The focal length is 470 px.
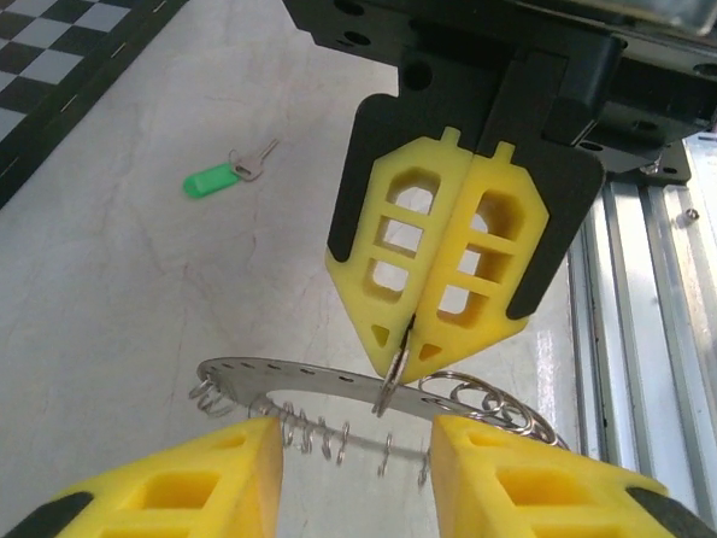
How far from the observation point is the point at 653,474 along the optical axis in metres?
0.277

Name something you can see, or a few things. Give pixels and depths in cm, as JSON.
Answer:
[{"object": "green-headed key", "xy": [216, 179], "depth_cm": 39.0}]

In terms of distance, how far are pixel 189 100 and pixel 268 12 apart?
6.26 inches

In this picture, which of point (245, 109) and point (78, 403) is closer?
point (78, 403)

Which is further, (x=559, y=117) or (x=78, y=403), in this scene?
(x=78, y=403)

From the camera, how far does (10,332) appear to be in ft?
1.059

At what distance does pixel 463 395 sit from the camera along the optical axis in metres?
0.302

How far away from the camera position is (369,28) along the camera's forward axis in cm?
10.5

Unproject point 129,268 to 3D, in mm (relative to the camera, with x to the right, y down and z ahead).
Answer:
(-171, -1, 350)

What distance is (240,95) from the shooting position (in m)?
0.450

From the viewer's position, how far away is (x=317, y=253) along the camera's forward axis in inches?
14.04

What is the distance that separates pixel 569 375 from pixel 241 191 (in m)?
0.280

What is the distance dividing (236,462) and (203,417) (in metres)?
0.244

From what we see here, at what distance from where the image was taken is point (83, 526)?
5.8 centimetres

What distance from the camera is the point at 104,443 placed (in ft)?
0.937

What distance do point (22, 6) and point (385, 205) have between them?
54.9 cm

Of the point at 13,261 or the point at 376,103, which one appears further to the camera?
the point at 13,261

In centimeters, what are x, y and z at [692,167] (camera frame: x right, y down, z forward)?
(28.4, -8.7, 40.1)
